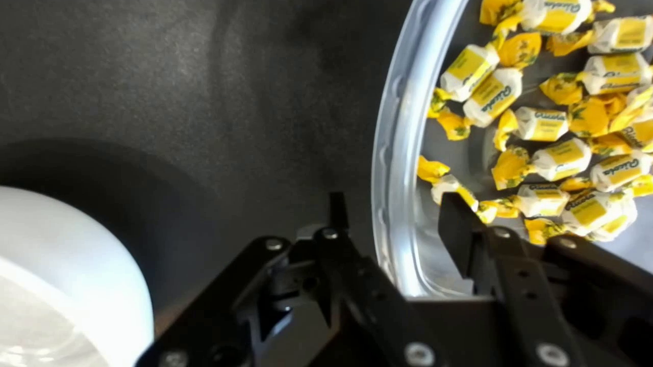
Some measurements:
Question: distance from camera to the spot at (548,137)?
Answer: The camera is 17 cm from the spot at (548,137).

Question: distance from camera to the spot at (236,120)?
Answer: The camera is 18 cm from the spot at (236,120).

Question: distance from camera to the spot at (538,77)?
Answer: The camera is 17 cm from the spot at (538,77).

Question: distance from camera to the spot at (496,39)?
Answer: The camera is 16 cm from the spot at (496,39).

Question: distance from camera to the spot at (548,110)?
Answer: The camera is 17 cm from the spot at (548,110).

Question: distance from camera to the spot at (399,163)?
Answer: The camera is 14 cm from the spot at (399,163).

